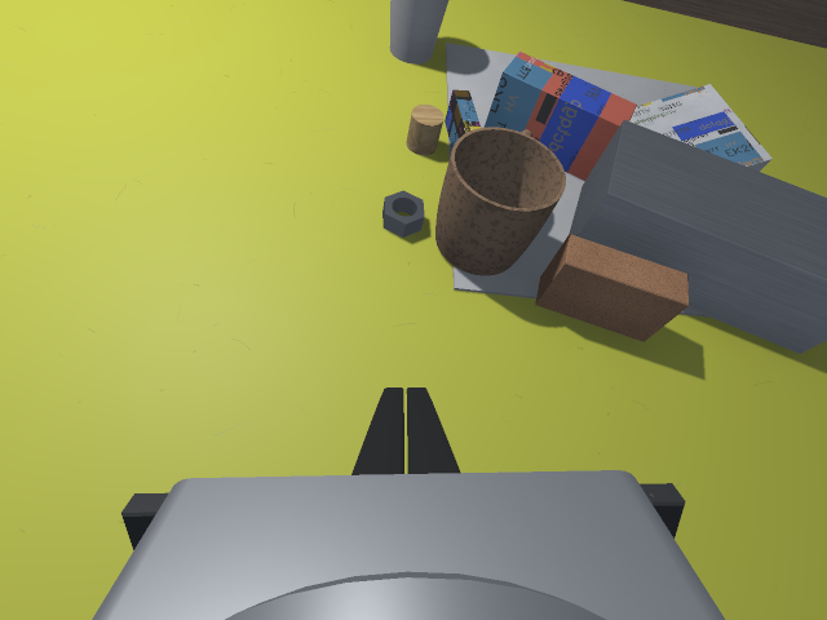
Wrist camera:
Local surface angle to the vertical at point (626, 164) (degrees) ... 90
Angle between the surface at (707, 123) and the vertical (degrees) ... 69
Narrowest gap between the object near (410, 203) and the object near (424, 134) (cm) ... 7
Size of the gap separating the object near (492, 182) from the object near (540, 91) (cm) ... 6
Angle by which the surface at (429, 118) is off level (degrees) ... 1
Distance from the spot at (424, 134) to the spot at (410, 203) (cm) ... 8
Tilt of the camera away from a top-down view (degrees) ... 33
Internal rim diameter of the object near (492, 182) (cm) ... 8
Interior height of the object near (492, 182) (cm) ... 8
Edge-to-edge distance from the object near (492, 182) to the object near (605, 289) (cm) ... 2
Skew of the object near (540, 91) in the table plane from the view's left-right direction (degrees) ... 28
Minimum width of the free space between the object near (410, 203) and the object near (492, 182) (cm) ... 1
